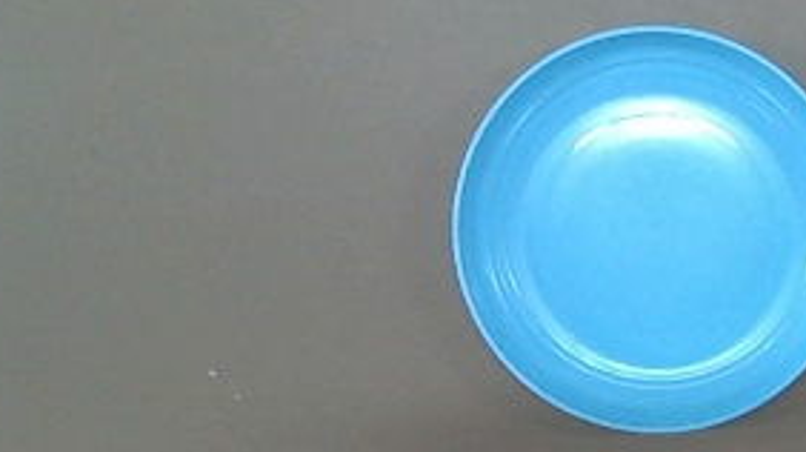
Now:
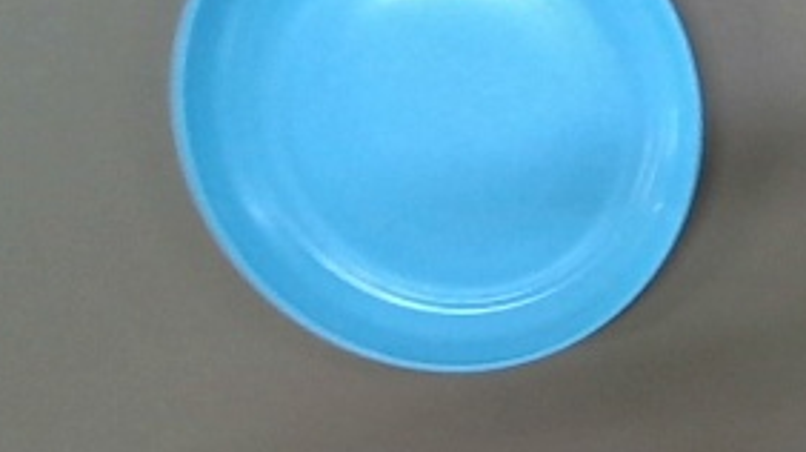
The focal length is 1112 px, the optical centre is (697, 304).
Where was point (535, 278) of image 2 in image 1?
[703, 365]
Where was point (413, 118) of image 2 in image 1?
[628, 227]
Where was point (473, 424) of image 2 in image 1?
out of view
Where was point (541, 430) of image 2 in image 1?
out of view
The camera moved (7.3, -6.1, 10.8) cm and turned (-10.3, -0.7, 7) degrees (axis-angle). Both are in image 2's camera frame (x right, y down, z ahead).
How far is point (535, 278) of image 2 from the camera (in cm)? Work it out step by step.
In image 1: (703, 365)
Lens distortion: small
With the camera's turn undone = (703, 365) rotated by (10.3, 0.7, -7) degrees = (712, 163)
Parallax in x = 712 - 535 = 177 px
Pixels from centre = 712 - 697 = 15 px
Depth = (focal length · move right - pixels from centre · move ahead) / parallax = (1112 · 7.3 - 15 · 10.8) / 177 = (8117.6 - 162) / 177 = 7955.6 / 177 = 44.9 cm
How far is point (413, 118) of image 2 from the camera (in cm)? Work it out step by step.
In image 1: (628, 227)
Lens distortion: small
With the camera's turn undone = (628, 227) rotated by (10.3, 0.7, -7) degrees = (618, 31)
Parallax in x = 618 - 413 = 205 px
Pixels from centre = 618 - 697 = -79 px
Depth = (focal length · move right - pixels from centre · move ahead) / parallax = (1112 · 7.3 - (-79) · 10.8) / 205 = (8117.6 - (-853.2)) / 205 = 8970.8 / 205 = 43.8 cm
